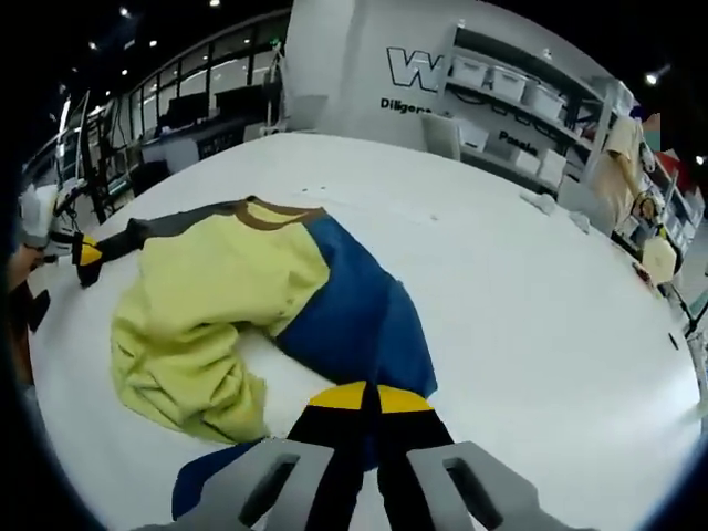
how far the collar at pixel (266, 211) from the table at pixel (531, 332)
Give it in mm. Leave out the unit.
380
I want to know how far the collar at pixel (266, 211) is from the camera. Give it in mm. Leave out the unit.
306
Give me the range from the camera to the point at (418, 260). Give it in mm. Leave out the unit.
278
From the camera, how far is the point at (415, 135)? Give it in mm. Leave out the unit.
2087
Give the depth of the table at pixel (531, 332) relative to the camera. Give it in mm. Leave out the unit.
213
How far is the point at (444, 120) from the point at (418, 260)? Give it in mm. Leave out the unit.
938
